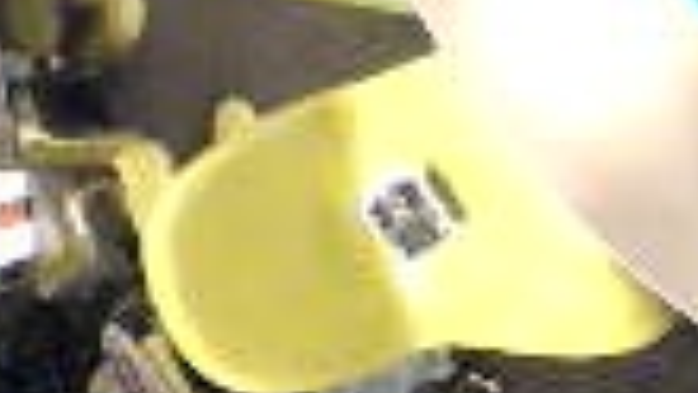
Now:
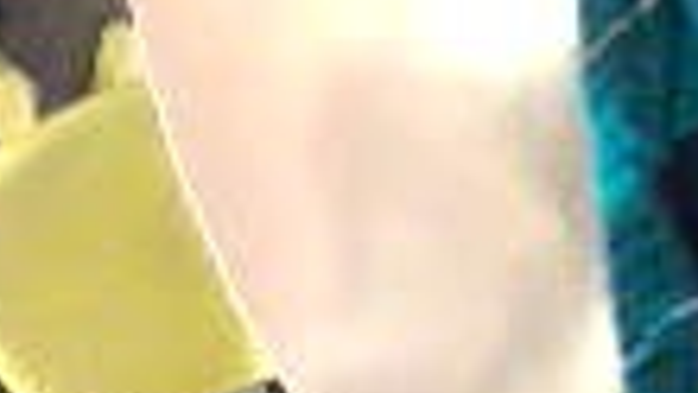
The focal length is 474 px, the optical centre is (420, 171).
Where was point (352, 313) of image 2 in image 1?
[548, 69]
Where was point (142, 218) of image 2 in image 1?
[314, 217]
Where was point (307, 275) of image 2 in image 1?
[524, 61]
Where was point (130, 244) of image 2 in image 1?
[305, 238]
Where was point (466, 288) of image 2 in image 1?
[597, 29]
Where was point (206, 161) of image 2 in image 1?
[462, 29]
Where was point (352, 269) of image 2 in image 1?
[546, 46]
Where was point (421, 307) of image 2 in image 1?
[580, 48]
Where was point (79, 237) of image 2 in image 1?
[266, 232]
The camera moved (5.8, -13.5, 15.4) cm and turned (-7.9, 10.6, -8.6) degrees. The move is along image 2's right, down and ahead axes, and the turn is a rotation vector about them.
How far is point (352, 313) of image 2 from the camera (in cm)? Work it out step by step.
Same point in image 1: (548, 69)
Lens distortion: small
With the camera's turn undone = (548, 69) rotated by (7.9, -10.6, 8.6) degrees = (479, 17)
Shift in y = 17 - 313 = -296 px
Pixels from centre = 17 - 171 = -154 px
Depth = (focal length · move down - pixels from centre · move ahead) / shift = (474 · (-13.5) - (-154) · 15.4) / (-296) = (-6399 - (-2371.6)) / (-296) = -4027.4 / (-296) = 13.6 cm
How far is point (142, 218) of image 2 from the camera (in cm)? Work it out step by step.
Same point in image 1: (314, 217)
Lens distortion: too large to triangulate
Estimated depth ≈ 60.4 cm
